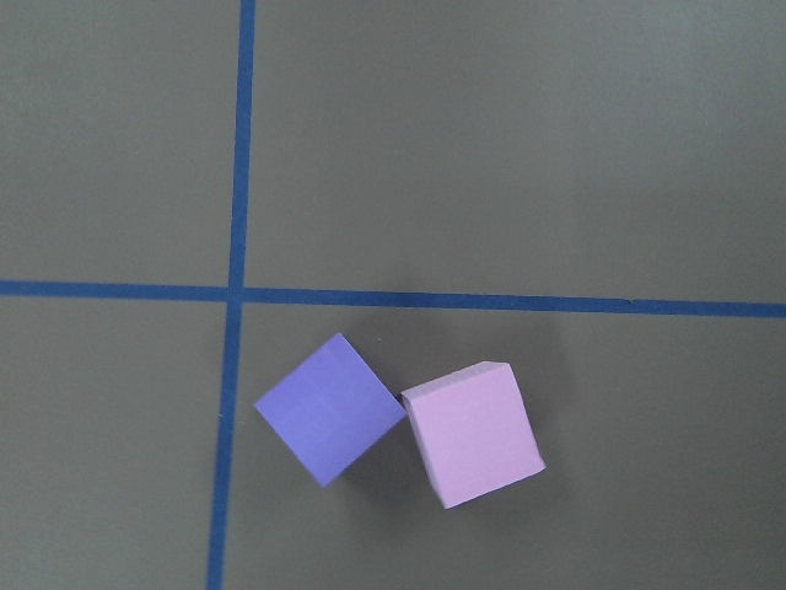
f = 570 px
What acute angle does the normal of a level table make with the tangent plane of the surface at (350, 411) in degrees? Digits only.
88
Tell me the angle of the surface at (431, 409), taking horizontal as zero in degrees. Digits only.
5
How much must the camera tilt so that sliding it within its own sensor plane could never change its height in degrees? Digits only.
7
